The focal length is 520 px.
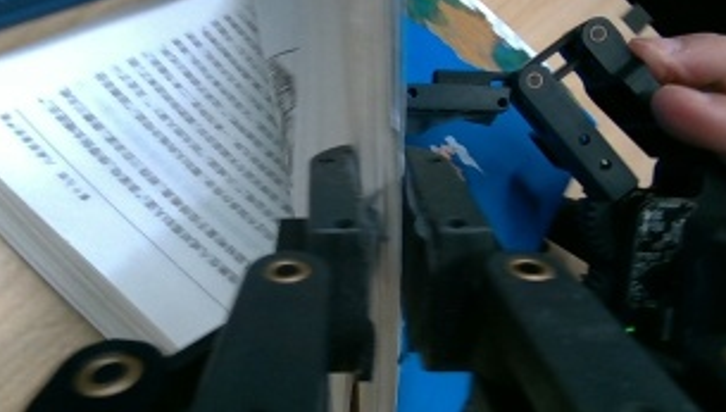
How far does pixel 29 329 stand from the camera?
0.490 feet

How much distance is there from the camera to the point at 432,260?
0.08m

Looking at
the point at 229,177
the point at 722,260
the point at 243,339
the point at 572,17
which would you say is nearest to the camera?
the point at 243,339

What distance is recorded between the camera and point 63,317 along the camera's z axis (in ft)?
0.51

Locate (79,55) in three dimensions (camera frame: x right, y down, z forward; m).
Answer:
(-0.101, -0.053, 0.178)

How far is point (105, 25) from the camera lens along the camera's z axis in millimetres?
189

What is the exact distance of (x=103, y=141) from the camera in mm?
168

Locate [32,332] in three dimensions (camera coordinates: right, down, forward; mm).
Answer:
(-99, 38, 149)

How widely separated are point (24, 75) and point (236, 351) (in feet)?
0.51

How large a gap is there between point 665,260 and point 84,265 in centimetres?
17.4

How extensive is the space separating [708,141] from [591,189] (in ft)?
0.12

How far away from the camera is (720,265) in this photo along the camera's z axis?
0.14 m

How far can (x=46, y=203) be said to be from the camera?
0.15 metres

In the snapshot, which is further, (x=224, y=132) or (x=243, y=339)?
(x=224, y=132)

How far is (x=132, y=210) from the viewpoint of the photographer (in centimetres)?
16.2

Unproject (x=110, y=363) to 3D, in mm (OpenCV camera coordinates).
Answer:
(-31, 19, 61)

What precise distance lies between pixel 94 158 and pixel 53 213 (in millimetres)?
24

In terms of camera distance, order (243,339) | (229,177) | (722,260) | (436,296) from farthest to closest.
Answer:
(229,177)
(722,260)
(436,296)
(243,339)

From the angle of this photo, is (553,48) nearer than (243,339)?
No

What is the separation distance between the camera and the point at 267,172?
19.6 centimetres

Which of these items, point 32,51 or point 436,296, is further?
point 32,51

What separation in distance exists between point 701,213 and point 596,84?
0.05 m
